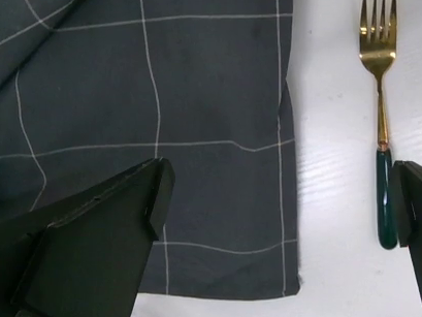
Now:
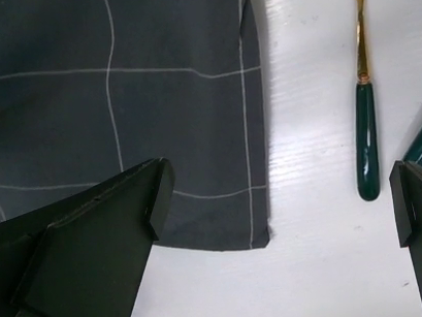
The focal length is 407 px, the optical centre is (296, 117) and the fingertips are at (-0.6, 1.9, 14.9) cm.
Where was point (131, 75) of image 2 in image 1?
[177, 148]
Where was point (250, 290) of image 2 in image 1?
out of view
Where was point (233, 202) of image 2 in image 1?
[268, 256]
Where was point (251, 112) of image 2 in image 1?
[285, 177]
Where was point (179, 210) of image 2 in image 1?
[217, 264]
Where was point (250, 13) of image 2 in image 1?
[287, 96]
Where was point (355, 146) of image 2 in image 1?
[376, 202]
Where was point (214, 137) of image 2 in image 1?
[252, 200]
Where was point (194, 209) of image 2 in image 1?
[232, 264]
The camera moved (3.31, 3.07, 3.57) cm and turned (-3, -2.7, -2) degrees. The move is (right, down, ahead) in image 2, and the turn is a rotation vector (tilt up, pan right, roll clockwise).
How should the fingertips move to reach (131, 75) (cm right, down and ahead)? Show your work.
Same point in image 1: (177, 148)
Lens distortion: small
With the camera's turn undone = (177, 148) rotated by (3, 2.7, 2) degrees = (197, 123)
Parallax in x = 197 − 131 = 66 px
Pixels from centre = 197 − 296 = -99 px
Depth = (focal length × move right − pixels from centre × move ahead) / parallax = (407 × 3.31 − (-99) × 3.57) / 66 = (1347.17 − (-353.43)) / 66 = 1700.6 / 66 = 25.8 cm
Right of the camera = (x − centre x) × depth / focal length = (131 − 296) × 25.8 / 407 = -10.5 cm
Down from the camera = (y − centre y) × depth / focal length = (75 − 117) × 25.8 / 407 = -2.7 cm
Offset = (right, down, depth) − fingertips = (-10.5, -2.7, 25.8) − (-0.6, 1.9, 14.9) = (-9.9, -4.6, 10.9) cm
Between the fingers? no
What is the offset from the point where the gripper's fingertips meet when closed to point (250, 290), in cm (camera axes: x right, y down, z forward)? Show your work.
Same point in image 1: out of view, so can't triangulate
Depth ≈ 32.7 cm
Right of the camera = (x − centre x) × depth / focal length = (250 − 296) × 32.7 / 407 = -3.7 cm
Down from the camera = (y − centre y) × depth / focal length = (290 − 117) × 32.7 / 407 = 13.9 cm
Offset = (right, down, depth) − fingertips = (-3.7, 13.9, 32.7) − (-0.6, 1.9, 14.9) = (-3.1, 12.0, 17.8) cm
Between the fingers? no
